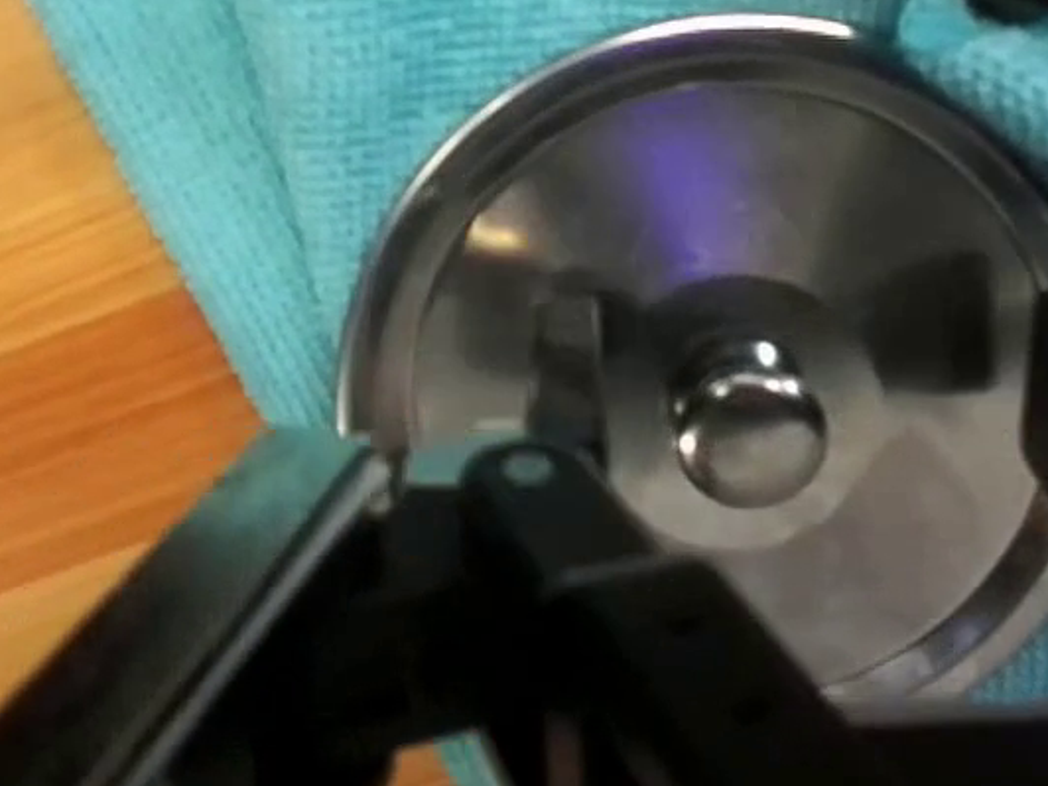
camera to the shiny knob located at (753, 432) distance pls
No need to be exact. 18 centimeters
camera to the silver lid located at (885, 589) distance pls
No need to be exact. 19 centimeters
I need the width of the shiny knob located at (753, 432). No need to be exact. 2 centimeters
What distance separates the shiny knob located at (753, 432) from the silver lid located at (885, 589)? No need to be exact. 3 centimeters
